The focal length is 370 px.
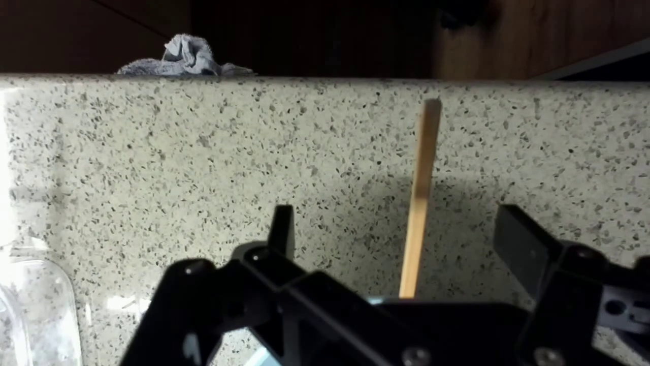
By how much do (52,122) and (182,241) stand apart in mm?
131

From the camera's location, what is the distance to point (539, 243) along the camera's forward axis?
12.7cm

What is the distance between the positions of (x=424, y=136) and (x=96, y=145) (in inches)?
9.84

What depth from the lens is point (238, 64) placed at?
3.575ft

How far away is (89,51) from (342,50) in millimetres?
641

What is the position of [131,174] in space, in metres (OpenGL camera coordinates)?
(-0.144, 0.007, -0.275)

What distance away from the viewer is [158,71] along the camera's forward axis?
35.4cm

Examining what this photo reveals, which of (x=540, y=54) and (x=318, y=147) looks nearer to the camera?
(x=318, y=147)

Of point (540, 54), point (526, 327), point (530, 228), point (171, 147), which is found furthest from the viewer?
point (540, 54)

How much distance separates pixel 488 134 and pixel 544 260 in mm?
139

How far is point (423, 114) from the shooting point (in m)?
0.13

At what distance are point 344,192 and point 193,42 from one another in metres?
0.21

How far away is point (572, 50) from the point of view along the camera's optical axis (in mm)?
1011

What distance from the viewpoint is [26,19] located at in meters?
0.52

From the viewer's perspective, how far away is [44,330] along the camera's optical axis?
0.29 meters

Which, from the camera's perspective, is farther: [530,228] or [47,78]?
[47,78]

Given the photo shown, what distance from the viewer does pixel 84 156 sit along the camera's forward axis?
0.28 m

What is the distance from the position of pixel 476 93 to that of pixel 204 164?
0.19 metres

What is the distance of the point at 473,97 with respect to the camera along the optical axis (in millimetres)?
246

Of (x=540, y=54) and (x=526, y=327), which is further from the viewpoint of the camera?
(x=540, y=54)

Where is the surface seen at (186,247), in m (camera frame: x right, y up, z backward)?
(-0.105, -0.047, -0.278)

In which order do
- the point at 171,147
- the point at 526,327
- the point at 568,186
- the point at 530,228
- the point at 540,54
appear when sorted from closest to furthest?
the point at 526,327 → the point at 530,228 → the point at 568,186 → the point at 171,147 → the point at 540,54

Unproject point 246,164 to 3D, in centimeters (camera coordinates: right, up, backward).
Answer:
(-5.8, 1.4, -26.6)
